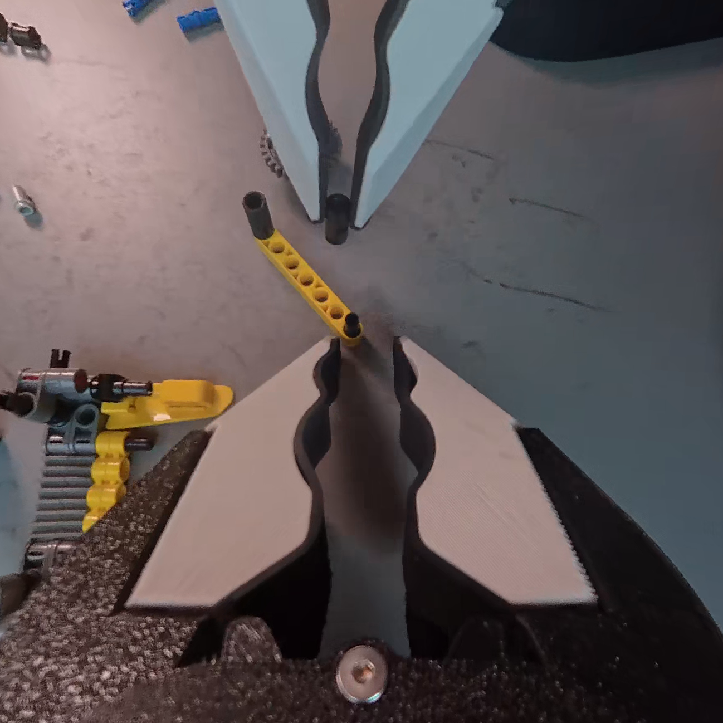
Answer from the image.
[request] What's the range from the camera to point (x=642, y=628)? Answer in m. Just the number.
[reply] 0.057
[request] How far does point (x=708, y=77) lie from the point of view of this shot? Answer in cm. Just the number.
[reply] 19.9
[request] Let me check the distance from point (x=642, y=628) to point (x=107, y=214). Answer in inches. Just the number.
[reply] 7.7
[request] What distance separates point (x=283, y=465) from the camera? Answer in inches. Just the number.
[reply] 3.4
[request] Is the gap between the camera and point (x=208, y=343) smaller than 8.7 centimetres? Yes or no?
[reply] no
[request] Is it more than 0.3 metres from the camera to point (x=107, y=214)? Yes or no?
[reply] no
